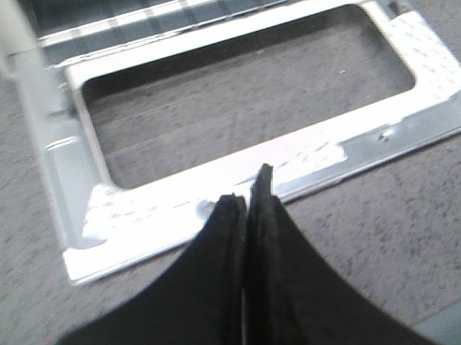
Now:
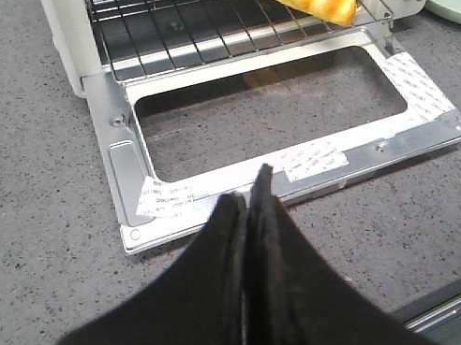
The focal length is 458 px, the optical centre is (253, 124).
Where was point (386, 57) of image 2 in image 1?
[390, 18]
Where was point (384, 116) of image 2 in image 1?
[388, 91]
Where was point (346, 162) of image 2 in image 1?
[343, 156]
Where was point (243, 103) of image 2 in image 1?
[218, 77]
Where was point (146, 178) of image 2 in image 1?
[95, 187]
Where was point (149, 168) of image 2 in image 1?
[100, 172]
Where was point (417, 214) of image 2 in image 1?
[427, 212]
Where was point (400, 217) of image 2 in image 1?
[407, 216]
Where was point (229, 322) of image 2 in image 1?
on the gripper
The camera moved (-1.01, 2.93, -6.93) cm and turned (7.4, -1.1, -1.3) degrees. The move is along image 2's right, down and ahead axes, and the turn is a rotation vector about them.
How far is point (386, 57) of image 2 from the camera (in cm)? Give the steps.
Match in image 1: (390, 18)
Lens distortion: small
With the camera's turn undone = (390, 18) rotated by (-7.4, 1.1, 1.3) degrees = (398, 82)
Shift in y = 82 − 57 = 25 px
Pixels from centre = 82 − 124 = -42 px
Depth = (focal length × move down − pixels from centre × move ahead) / shift = (458 × 2.93 − (-42) × (-6.93)) / 25 = (1341.94 − 291.06) / 25 = 1050.88 / 25 = 42.0 cm
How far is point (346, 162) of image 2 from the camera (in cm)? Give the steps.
Match in image 1: (343, 156)
Lens distortion: small
With the camera's turn undone = (343, 156) rotated by (-7.4, 1.1, 1.3) degrees = (352, 219)
Shift in y = 219 − 162 = 57 px
Pixels from centre = 219 − 124 = 95 px
Depth = (focal length × move down − pixels from centre × move ahead) / shift = (458 × 2.93 − 95 × (-6.93)) / 57 = (1341.94 − (-658.35)) / 57 = 2000.29 / 57 = 35.1 cm
